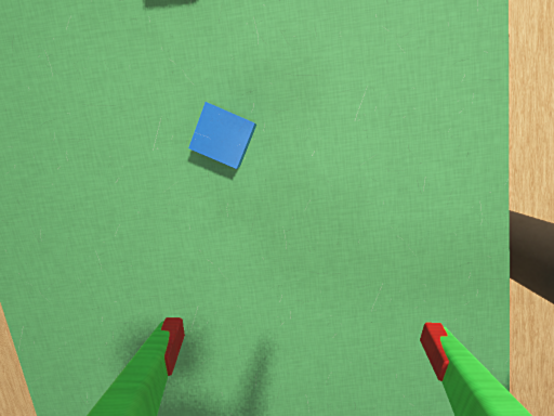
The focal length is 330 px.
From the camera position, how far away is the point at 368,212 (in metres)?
0.353

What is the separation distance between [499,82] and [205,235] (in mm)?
337

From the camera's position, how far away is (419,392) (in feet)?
1.293

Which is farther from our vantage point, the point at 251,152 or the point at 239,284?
the point at 239,284

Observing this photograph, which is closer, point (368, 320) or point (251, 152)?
point (251, 152)

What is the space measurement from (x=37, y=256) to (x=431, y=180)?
439 millimetres

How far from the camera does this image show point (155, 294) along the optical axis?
0.376 metres

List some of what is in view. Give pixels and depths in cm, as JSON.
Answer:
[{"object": "block", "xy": [222, 135], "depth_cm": 31.6}]

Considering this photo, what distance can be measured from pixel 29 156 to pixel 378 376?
1.509 feet

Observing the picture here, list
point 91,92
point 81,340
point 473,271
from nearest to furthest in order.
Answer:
1. point 91,92
2. point 473,271
3. point 81,340

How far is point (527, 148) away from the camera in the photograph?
1185 mm

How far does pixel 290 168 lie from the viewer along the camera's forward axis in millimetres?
346

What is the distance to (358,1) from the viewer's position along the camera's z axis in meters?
0.314

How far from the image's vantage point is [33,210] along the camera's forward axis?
36.0 cm

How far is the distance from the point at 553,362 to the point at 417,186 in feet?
5.069

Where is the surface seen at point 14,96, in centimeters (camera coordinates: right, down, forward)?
(-26.8, -11.3, 33.7)

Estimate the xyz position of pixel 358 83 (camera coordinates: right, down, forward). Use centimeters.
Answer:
(8.1, -12.3, 32.8)

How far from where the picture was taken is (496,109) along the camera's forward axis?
1.083 ft
